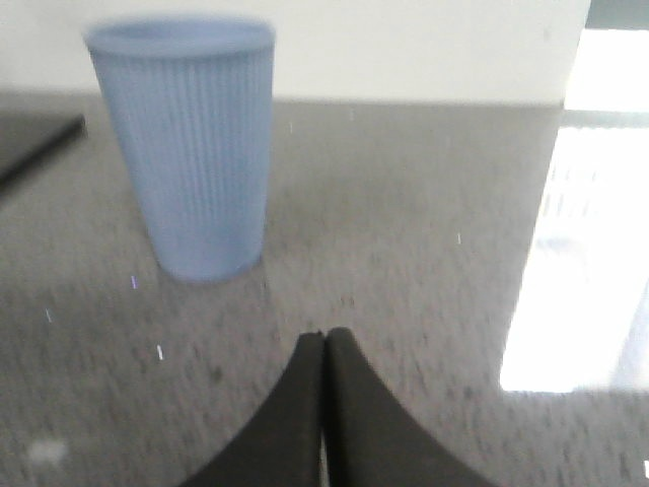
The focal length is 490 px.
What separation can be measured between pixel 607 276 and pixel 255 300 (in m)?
0.188

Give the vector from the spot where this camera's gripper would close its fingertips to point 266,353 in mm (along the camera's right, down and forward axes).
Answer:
(-27, 19, 94)

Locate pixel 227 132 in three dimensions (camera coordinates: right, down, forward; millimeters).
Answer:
(-43, -43, 211)

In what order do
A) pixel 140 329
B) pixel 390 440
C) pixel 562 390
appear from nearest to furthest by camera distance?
1. pixel 390 440
2. pixel 562 390
3. pixel 140 329

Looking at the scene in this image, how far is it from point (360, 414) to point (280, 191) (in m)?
0.280

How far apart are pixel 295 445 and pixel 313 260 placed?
205 mm

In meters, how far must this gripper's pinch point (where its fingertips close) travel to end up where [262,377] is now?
0.090

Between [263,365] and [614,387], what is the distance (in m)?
0.141

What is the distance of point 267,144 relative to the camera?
0.791ft

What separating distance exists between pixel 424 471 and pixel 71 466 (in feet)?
0.482

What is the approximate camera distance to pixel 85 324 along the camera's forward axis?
22.3cm

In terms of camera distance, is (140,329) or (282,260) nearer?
(140,329)

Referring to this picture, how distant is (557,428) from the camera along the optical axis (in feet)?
0.595

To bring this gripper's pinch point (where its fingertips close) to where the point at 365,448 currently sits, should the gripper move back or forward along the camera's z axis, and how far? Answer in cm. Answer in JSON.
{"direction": "back", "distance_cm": 4.8}

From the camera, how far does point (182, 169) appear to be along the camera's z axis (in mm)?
215

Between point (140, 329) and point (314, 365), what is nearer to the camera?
point (314, 365)

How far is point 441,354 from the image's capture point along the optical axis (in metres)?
0.213

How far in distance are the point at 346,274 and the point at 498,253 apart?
91mm

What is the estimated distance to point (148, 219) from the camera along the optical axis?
0.243 metres

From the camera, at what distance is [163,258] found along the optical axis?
0.254 meters

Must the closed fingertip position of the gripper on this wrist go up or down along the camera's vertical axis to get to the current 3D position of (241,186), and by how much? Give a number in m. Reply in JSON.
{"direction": "up", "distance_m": 0.053}

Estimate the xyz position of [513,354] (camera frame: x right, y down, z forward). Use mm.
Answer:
(79, 52, 214)

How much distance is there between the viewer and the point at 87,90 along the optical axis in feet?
1.779

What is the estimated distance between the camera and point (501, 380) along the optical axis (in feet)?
0.660

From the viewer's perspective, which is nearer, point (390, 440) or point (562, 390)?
point (390, 440)

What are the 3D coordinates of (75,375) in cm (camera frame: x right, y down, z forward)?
(-9.9, 5.6, 19.7)

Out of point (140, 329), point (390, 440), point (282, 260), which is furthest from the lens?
point (282, 260)
